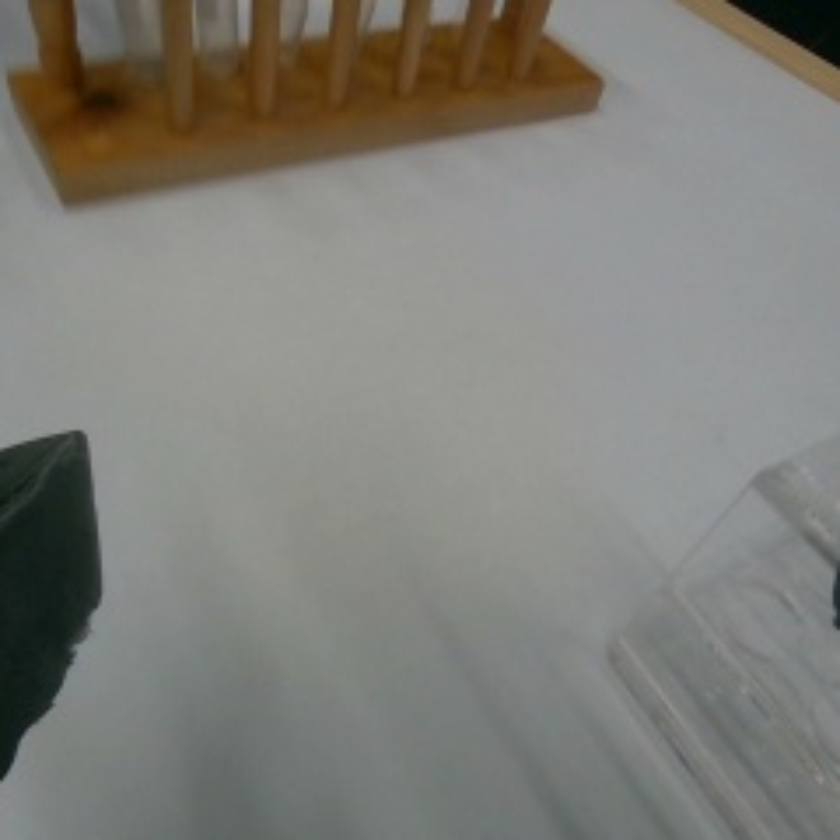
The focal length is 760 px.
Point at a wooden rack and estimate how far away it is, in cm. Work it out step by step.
Location: (428, 78)
Endpoints: (15, 101), (596, 101)
Size in the image = 596 − 15 = 581 px
Actual size ≈ 24.0 cm
Depth = focal length × actual size / size in the image = 760 × 24.0 / 581 = 31.4 cm
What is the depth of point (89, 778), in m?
0.144
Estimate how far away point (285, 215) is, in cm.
26.6
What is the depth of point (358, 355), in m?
0.227
